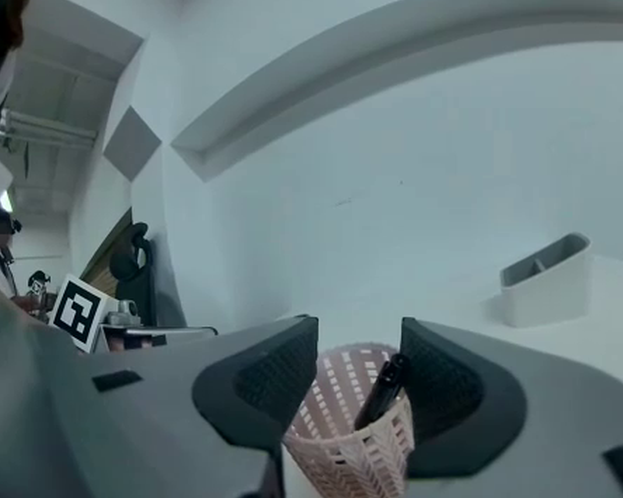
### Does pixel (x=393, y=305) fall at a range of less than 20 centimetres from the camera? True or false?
false

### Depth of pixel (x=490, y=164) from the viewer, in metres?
0.393 metres

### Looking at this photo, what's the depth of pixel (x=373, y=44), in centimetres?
45.2 centimetres

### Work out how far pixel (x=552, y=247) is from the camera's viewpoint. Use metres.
0.193 metres

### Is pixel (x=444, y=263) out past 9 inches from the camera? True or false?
true

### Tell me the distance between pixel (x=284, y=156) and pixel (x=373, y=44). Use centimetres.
47.5 centimetres

